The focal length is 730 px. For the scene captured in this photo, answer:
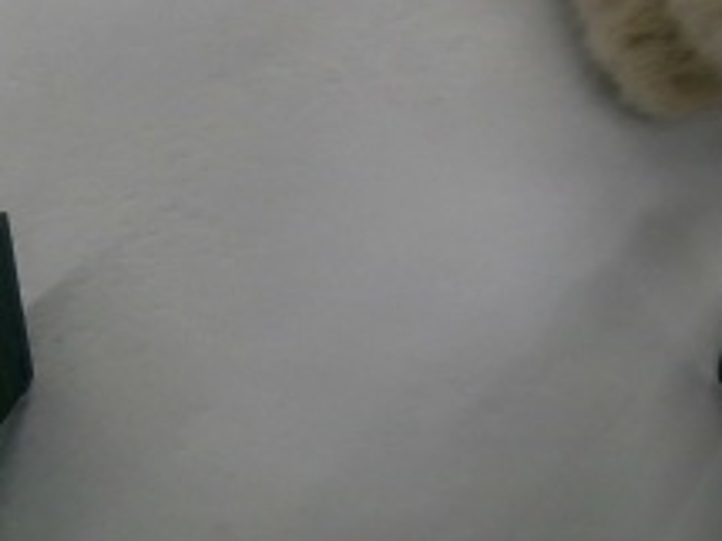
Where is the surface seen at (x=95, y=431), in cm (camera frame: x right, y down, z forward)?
(-3.4, 2.1, 9.2)

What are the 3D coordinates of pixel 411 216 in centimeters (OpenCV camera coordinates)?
(0.7, -0.8, 10.8)

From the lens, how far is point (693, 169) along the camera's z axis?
116 millimetres

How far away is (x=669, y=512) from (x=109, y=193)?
8.8 cm

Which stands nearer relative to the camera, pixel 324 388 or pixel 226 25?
pixel 324 388

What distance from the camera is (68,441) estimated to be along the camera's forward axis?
9.1 centimetres

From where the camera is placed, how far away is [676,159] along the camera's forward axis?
0.116 meters

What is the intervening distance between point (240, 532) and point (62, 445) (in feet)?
0.083

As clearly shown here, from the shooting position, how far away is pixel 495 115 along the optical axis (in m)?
0.116

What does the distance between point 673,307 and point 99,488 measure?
82 mm

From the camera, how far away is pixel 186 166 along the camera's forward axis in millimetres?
108

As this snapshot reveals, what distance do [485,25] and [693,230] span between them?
0.047m

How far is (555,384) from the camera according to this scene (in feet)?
0.330

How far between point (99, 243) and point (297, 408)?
37 mm

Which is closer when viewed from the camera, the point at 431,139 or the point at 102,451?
the point at 102,451

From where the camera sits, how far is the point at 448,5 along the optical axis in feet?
0.405

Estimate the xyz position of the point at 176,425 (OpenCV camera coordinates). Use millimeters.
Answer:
(-24, 20, 93)

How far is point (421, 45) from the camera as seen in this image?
0.120 meters

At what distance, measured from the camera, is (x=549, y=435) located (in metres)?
0.098

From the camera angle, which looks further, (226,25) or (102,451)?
(226,25)

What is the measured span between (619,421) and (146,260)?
0.069 m
